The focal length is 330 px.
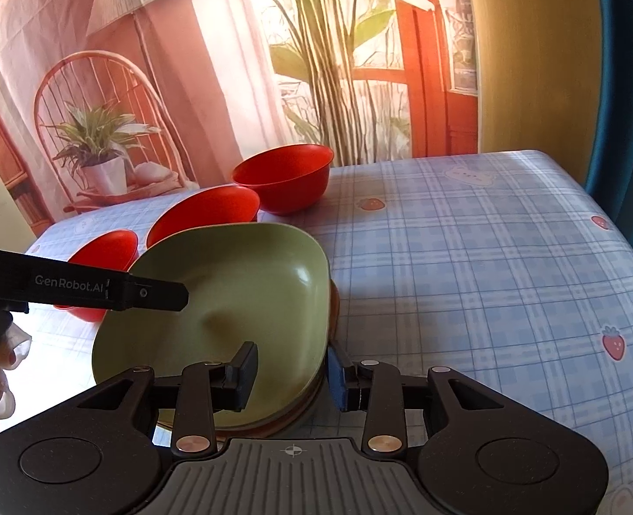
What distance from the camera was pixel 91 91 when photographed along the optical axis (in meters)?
0.47

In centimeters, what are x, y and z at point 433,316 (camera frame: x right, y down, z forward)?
(8.7, 4.3, 23.1)

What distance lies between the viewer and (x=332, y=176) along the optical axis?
0.43 meters

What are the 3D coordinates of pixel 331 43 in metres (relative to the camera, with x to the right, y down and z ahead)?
(0.026, -0.302, 0.395)

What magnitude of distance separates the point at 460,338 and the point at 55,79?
813mm

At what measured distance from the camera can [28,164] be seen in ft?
2.05

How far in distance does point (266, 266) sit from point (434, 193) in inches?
9.38

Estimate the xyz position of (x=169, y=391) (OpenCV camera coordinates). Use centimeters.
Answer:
(-4.0, 3.7, 7.9)

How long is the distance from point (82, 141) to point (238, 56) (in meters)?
0.42

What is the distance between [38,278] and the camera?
0.10m

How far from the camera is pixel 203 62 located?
1.436 ft

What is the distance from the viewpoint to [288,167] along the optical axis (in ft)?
1.34

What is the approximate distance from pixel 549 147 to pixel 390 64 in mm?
340

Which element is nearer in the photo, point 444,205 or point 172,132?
point 444,205

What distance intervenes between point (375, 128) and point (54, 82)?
66.1 centimetres

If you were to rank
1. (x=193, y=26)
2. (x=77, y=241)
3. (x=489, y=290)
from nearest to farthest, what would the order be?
(x=489, y=290) < (x=193, y=26) < (x=77, y=241)

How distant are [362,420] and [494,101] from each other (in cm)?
47.1

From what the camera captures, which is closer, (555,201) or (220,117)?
(555,201)

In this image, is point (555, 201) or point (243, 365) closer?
point (243, 365)

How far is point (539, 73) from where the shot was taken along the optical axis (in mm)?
397

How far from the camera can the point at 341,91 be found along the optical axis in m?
0.45

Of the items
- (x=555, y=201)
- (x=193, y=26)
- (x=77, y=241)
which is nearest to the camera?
(x=555, y=201)

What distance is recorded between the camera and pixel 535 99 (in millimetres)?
427
